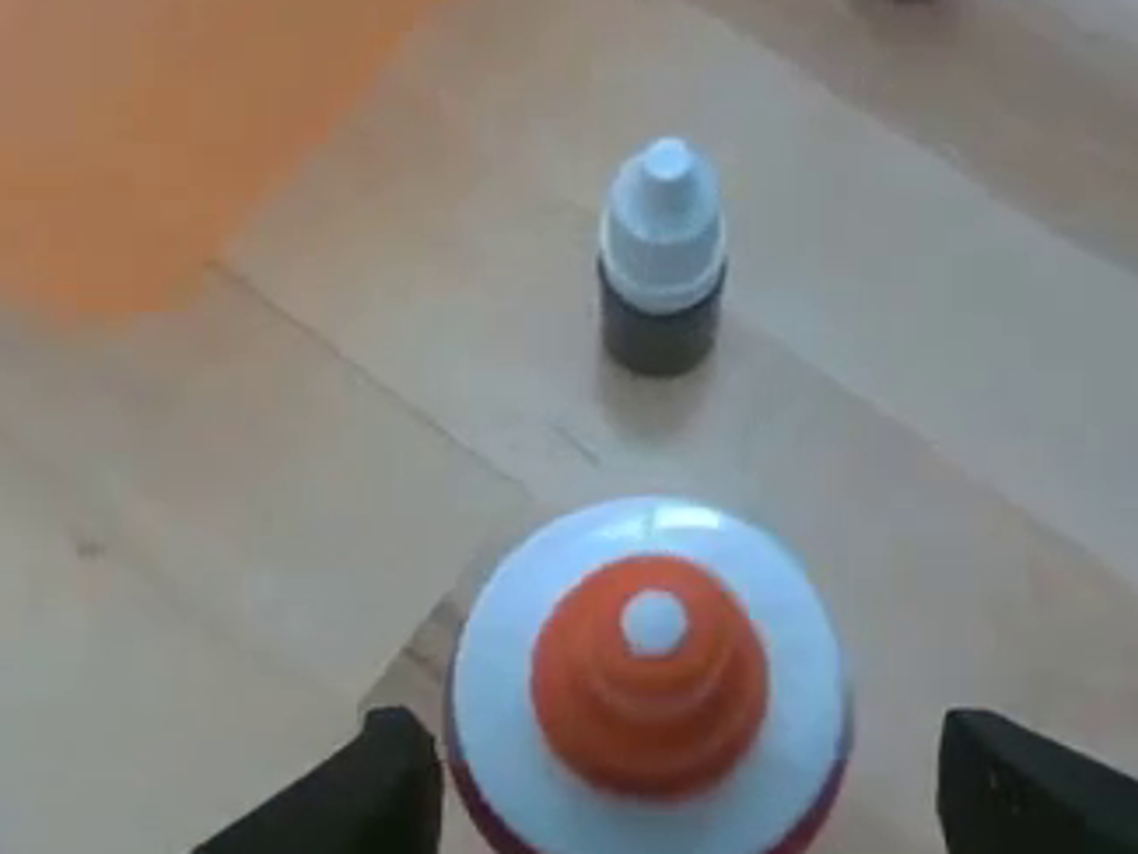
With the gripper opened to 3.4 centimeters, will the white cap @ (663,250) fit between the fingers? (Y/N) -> Y.
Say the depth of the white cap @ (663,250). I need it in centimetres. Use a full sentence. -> The camera sees the white cap @ (663,250) at a depth of 14.8 centimeters.
